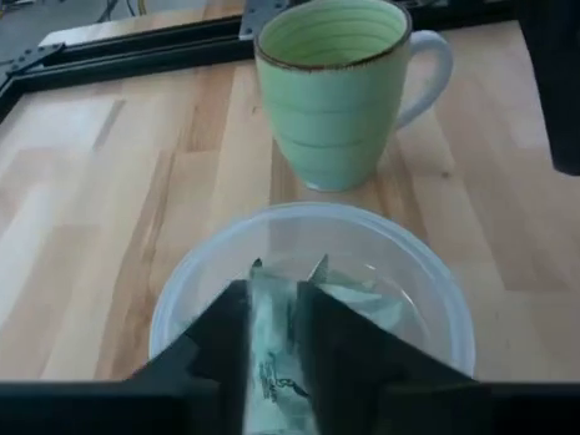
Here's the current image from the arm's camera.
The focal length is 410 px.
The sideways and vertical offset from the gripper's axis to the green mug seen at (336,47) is 0.05 metres right and 0.08 metres up.
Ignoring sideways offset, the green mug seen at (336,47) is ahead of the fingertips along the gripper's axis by 0.19 metres.
